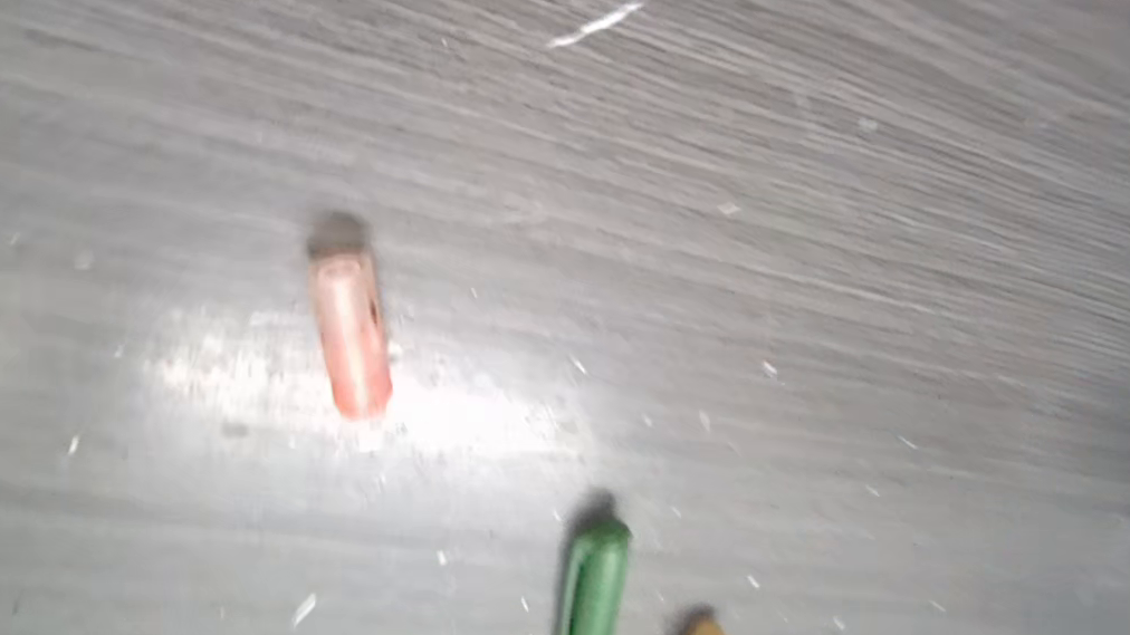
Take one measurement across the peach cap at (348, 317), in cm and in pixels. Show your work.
Real size ≈ 3.9 cm
Edge pixels: (337, 253), (367, 417)
Size in the image = sqrt((367 - 337)^2 + (417 - 253)^2) = 167 px
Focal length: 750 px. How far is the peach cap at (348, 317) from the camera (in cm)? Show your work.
Distance = focal length * real size / size in the image = 750 * 3.9 / 167 = 17.5 cm
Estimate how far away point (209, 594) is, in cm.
21.3
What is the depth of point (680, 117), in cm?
18.9
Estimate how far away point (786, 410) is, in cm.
23.5
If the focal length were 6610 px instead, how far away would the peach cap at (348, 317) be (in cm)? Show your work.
Distance = focal length * real size / size in the image = 6610 * 3.9 / 167 = 154.4 cm
